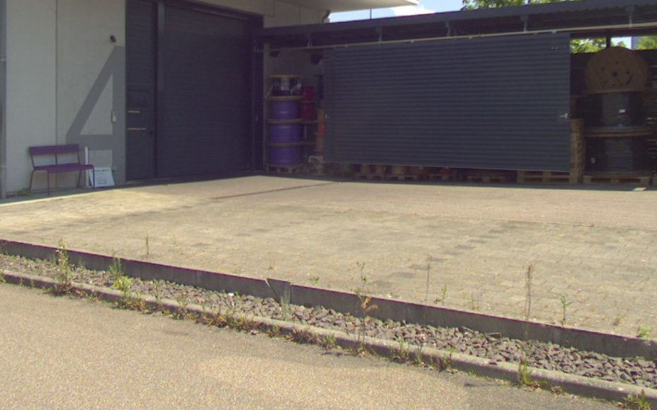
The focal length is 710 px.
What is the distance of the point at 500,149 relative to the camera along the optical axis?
15.3 metres

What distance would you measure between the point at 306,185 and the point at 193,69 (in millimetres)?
4174

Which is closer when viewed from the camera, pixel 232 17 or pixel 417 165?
pixel 417 165

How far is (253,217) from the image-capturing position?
10.1 m

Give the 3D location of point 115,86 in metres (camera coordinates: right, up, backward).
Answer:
(-4.47, 2.39, -14.32)

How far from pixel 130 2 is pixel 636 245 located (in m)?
11.4

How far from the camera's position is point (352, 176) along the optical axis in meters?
17.9

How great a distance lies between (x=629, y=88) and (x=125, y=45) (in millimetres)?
11363

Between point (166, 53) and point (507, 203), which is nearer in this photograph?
point (507, 203)

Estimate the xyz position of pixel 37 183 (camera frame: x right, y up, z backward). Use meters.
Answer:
(-5.45, 0.38, -12.80)

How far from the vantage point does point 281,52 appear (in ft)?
64.5

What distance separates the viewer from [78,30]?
43.7 feet

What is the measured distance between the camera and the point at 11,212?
10500mm

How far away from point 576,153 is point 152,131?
29.8 ft

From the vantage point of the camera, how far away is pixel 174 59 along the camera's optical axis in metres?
16.4

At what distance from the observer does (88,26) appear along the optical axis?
13.5 m

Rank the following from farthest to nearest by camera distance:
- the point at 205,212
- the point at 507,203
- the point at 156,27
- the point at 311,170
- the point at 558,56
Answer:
1. the point at 311,170
2. the point at 156,27
3. the point at 558,56
4. the point at 507,203
5. the point at 205,212

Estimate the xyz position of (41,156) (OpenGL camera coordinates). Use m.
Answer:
(-5.38, 0.86, -12.77)

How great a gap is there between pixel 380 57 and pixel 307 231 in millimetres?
8605

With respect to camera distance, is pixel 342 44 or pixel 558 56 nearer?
pixel 558 56

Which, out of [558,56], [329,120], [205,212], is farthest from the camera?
[329,120]

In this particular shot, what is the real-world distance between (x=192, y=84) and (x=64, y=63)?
14.0 feet

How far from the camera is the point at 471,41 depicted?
15314 mm
